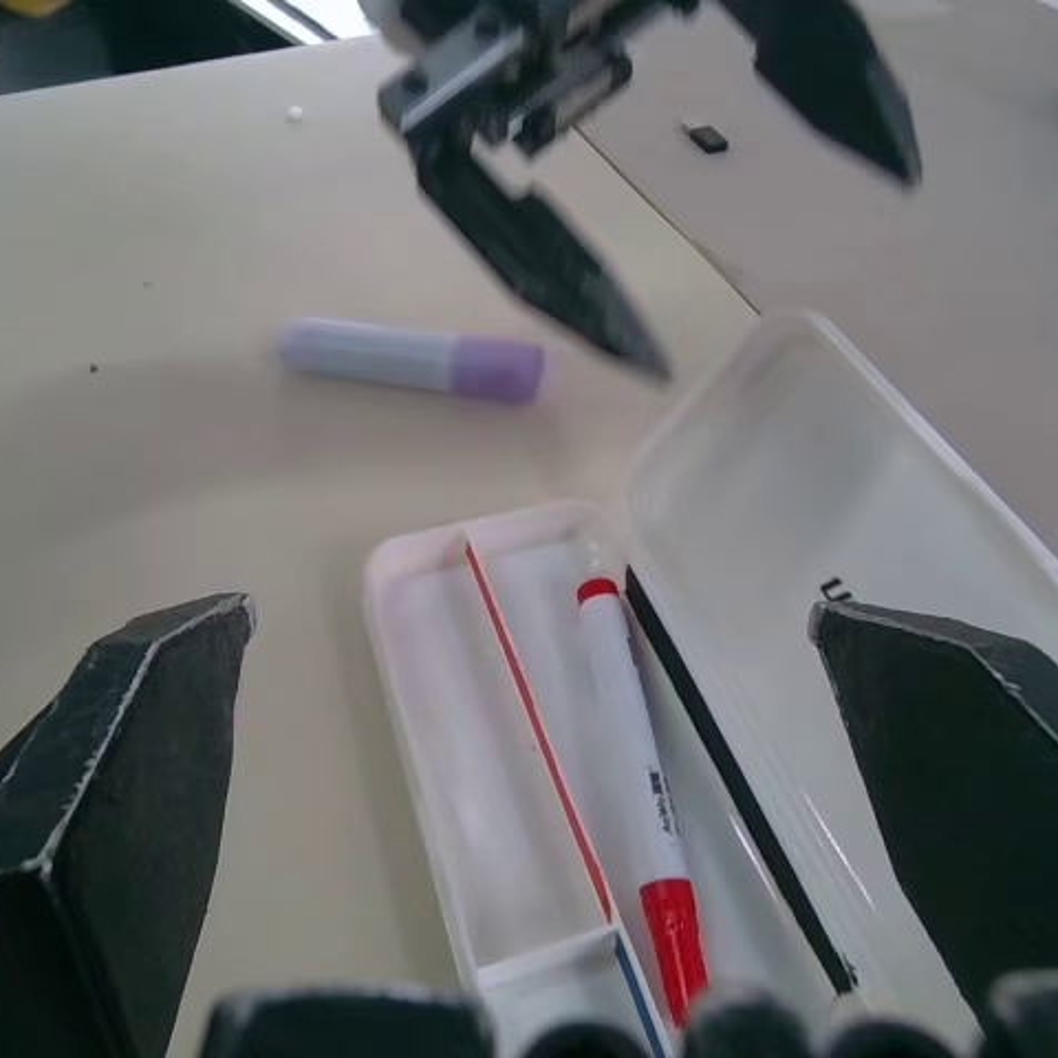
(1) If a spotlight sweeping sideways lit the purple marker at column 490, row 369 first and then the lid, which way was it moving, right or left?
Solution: right
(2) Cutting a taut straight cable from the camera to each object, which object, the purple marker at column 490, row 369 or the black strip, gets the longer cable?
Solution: the purple marker
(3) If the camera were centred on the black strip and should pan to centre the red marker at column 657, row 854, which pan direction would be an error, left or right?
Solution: right
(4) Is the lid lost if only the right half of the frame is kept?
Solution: no
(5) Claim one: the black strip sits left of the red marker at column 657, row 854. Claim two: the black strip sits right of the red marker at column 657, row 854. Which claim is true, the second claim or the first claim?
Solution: the second claim
